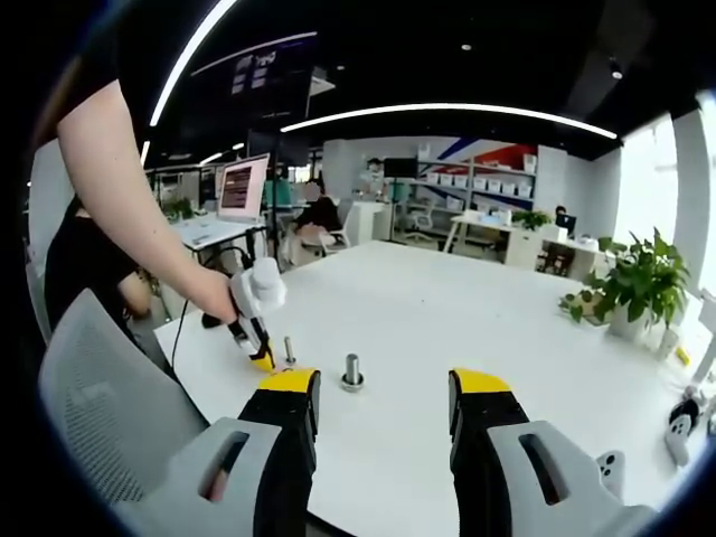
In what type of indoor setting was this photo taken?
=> An open-plan office
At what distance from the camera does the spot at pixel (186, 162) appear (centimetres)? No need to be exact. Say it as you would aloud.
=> three hundred fifty-four centimetres
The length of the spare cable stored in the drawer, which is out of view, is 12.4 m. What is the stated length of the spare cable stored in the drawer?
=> 12.4 m
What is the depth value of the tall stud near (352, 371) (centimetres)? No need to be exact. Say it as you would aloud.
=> thirty-three centimetres
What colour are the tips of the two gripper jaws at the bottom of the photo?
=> The tips of the gripper jaws are yellow.
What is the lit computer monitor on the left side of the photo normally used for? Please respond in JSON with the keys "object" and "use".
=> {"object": "computer monitor", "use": "displaying visual output from a computer"}
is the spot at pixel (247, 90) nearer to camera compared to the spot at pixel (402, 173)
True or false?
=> true
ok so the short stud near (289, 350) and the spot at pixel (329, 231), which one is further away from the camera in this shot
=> the spot at pixel (329, 231)
